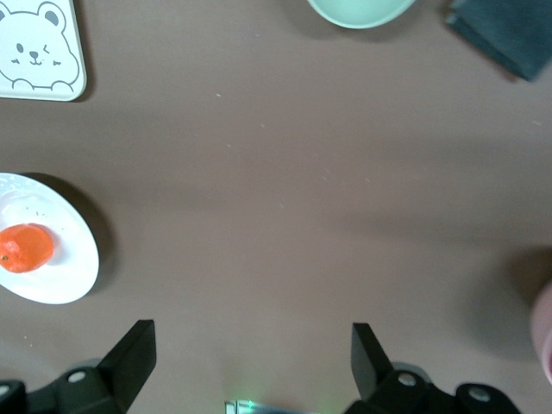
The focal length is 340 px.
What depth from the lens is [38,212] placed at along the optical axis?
1.674ft

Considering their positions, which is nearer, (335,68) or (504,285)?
(335,68)

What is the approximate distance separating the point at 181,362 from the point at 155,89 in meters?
0.476

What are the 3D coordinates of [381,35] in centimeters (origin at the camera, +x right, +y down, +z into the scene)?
(11.4, -18.9, 36.4)

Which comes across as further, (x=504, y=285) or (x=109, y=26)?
(x=504, y=285)

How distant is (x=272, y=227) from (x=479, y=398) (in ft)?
1.272

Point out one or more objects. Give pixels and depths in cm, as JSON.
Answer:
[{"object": "orange", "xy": [26, 247], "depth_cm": 47.9}, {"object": "plate", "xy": [65, 272], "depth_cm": 54.2}]

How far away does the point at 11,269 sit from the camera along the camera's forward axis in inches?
18.78

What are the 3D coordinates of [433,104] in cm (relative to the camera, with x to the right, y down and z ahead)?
(18.0, -12.0, 38.4)

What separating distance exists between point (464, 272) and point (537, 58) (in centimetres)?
27.4

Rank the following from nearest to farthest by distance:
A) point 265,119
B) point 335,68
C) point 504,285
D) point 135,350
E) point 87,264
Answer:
point 135,350 → point 335,68 → point 265,119 → point 504,285 → point 87,264

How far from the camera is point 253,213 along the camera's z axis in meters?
0.470

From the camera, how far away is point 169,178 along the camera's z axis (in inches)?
18.35

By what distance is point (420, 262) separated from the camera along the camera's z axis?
0.466 metres

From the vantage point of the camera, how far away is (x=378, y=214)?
446mm

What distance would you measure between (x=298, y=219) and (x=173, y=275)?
0.227 m

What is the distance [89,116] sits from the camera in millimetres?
445

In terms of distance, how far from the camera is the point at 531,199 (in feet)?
1.348
